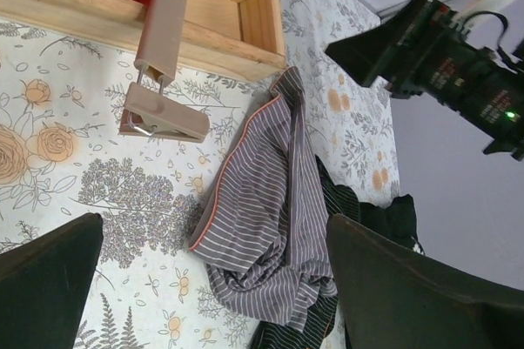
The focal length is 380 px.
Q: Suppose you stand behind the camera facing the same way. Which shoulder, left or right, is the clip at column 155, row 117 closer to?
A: left
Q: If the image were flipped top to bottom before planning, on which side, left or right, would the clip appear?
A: left
